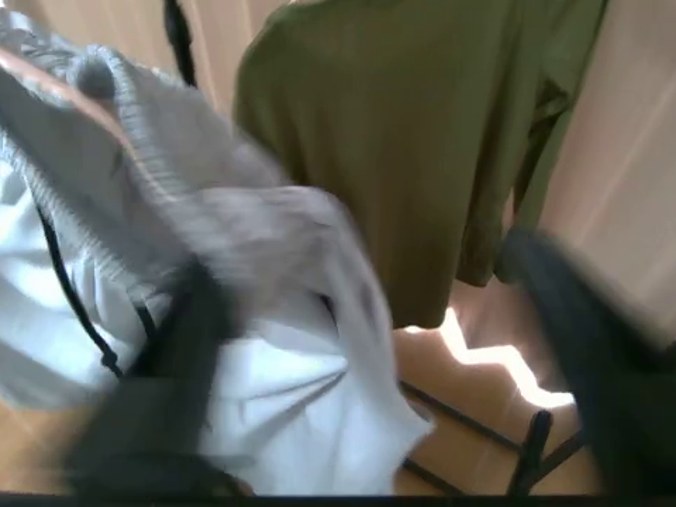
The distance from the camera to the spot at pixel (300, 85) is 0.436 metres.
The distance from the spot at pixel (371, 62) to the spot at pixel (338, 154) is 0.105 metres.
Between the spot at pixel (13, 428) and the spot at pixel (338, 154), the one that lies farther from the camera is the spot at pixel (13, 428).
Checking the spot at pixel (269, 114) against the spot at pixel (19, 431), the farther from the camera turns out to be the spot at pixel (19, 431).
